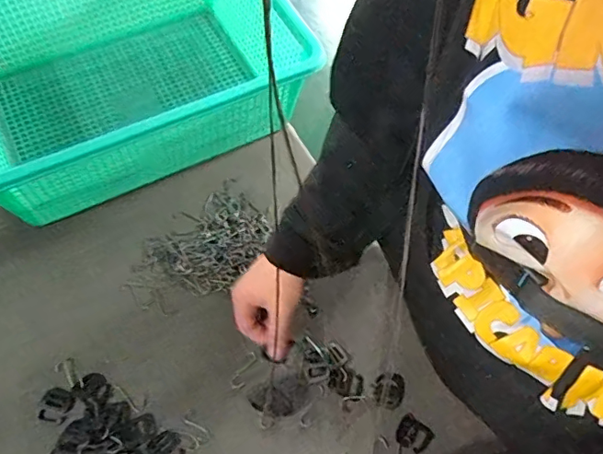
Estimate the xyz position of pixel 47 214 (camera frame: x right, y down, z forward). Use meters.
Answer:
(-0.268, -0.013, 0.559)

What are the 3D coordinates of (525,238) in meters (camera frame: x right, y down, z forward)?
(0.109, 0.005, 0.252)

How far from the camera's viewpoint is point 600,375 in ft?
0.970

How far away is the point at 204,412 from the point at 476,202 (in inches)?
13.71

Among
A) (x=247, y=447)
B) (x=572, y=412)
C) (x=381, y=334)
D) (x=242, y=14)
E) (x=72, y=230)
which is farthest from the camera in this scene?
(x=242, y=14)

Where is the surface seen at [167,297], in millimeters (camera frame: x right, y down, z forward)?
(-138, 74, 545)

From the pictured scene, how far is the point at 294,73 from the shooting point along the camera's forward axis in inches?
21.40

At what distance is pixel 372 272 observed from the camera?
555mm

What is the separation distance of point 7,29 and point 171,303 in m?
0.400

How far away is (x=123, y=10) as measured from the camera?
0.704m

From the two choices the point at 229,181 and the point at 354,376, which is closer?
the point at 354,376

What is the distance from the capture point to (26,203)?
1.701 feet

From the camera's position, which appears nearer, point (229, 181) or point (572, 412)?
point (572, 412)

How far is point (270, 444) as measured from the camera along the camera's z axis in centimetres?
47.7

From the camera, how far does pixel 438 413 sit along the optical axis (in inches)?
19.32

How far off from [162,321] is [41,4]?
1.375 feet

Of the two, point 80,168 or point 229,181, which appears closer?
point 80,168

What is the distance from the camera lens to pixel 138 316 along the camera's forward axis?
21.15 inches

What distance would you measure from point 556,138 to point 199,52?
0.652m

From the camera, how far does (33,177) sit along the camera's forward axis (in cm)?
47.4

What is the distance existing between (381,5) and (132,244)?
0.362 m

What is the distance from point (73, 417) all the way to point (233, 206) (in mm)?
265

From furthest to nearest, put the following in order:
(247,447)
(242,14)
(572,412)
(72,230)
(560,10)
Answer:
(242,14) → (72,230) → (247,447) → (572,412) → (560,10)
